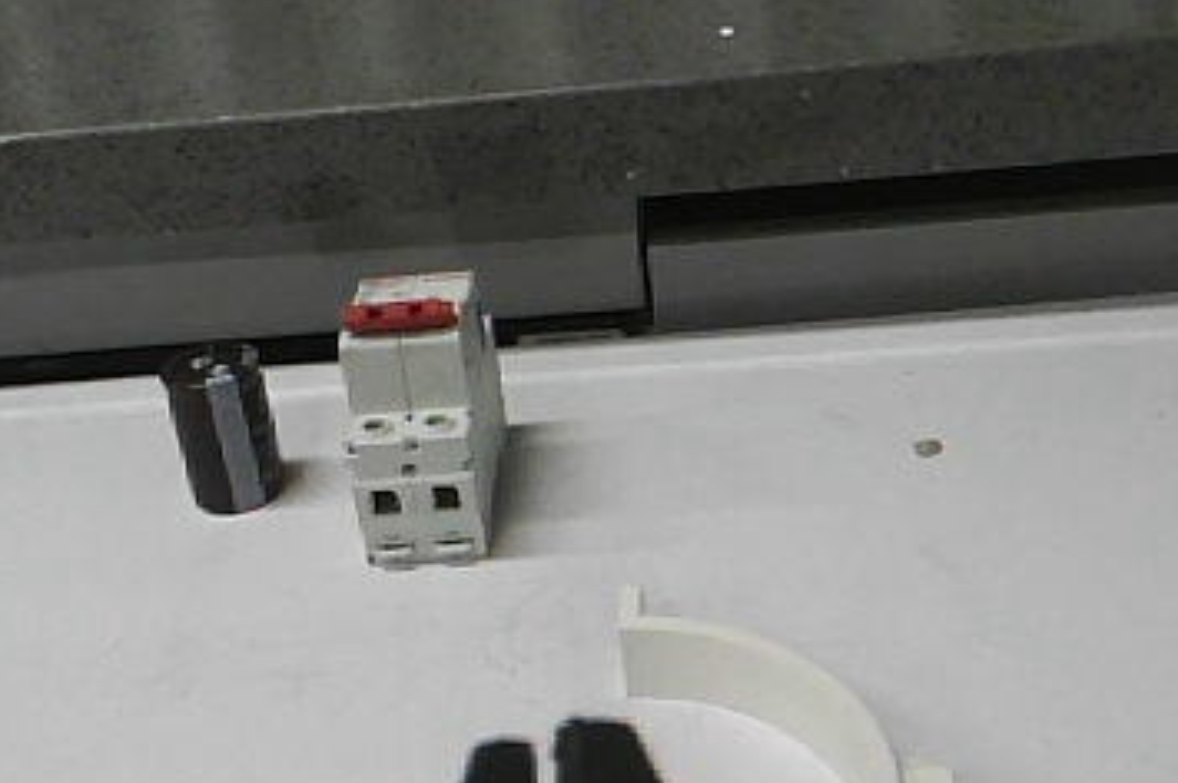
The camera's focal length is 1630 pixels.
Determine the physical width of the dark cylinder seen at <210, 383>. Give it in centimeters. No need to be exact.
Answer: The dark cylinder seen at <210, 383> measures 3 cm across.
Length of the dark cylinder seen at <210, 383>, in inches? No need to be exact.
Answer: In the real world, the longest dimension of the dark cylinder seen at <210, 383> is about 2 in.
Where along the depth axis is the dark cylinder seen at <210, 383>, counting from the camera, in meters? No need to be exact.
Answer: The dark cylinder seen at <210, 383> is at a depth of 0.49 m.
